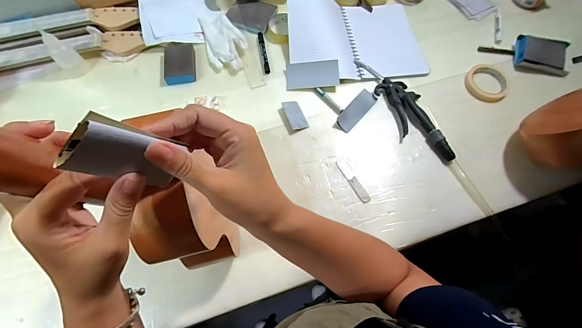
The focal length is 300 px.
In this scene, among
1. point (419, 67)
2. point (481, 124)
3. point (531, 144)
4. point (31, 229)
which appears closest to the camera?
point (31, 229)

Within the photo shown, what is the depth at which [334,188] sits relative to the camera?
61.2 centimetres

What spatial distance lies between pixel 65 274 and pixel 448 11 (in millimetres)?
1002

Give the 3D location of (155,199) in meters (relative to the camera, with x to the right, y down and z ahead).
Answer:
(-0.138, 0.036, 0.301)

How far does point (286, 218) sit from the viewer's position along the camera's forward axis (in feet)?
0.771

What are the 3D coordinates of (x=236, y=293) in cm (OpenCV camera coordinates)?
(-9.9, 23.5, 53.5)

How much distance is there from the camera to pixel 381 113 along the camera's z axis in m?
0.702

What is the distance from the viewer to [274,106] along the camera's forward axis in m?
0.688

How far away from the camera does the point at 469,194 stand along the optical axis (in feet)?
1.990

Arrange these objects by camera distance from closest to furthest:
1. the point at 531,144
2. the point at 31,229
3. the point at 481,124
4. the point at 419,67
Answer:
1. the point at 31,229
2. the point at 531,144
3. the point at 481,124
4. the point at 419,67

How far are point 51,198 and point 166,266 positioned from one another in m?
0.398

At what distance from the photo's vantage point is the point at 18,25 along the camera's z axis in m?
0.718

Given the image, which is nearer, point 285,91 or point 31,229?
point 31,229

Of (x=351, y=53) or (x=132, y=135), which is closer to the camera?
(x=132, y=135)

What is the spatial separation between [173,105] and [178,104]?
0.015 meters

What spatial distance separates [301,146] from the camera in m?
0.650

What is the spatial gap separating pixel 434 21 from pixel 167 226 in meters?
0.888

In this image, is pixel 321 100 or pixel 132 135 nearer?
pixel 132 135

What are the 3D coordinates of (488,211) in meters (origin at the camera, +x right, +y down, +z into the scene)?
(0.388, 0.094, 0.580)

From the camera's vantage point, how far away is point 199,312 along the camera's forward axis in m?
0.524

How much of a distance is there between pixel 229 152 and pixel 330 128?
0.476 metres

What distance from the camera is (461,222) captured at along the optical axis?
585 millimetres

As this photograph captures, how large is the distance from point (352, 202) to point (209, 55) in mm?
505
